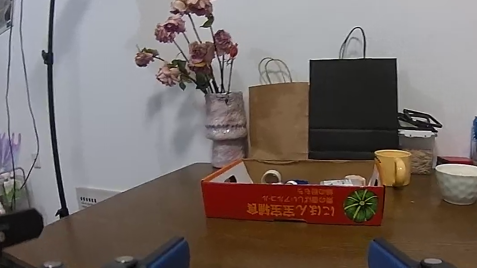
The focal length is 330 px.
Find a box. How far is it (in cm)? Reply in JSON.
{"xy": [233, 193], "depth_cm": 59.0}
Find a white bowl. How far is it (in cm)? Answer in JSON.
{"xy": [461, 183], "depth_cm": 59.4}
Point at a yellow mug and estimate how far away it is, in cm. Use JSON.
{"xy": [394, 163], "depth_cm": 76.3}
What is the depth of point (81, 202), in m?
1.46
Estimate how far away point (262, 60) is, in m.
1.07
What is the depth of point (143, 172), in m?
1.31
